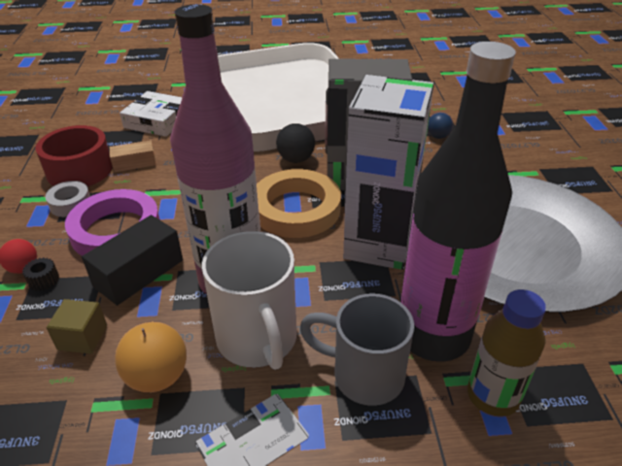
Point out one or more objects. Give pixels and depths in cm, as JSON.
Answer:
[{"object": "bottle", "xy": [508, 354], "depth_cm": 45.3}]

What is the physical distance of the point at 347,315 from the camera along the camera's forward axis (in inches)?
20.41

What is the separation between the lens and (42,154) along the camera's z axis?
758 millimetres

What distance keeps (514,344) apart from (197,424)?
0.283m

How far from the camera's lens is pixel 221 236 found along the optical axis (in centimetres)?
55.8

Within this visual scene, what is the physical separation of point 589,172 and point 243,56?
0.630 m

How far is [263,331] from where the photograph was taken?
0.519m

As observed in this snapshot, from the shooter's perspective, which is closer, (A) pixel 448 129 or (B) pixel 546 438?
(B) pixel 546 438

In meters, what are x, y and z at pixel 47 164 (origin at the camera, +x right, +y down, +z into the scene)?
(-0.356, -0.092, 0.758)

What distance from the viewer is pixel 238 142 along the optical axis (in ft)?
1.660

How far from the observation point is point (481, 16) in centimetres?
126.5

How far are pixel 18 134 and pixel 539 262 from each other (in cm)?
79.2

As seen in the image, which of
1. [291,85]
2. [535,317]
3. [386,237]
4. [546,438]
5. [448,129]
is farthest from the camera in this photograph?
[291,85]

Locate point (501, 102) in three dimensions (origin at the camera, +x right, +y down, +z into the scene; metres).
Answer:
(0.136, -0.093, 0.401)

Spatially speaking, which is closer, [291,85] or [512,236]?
[512,236]

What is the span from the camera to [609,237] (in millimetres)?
672

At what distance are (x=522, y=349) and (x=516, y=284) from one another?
0.187m

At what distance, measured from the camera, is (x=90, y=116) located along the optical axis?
36.84 inches
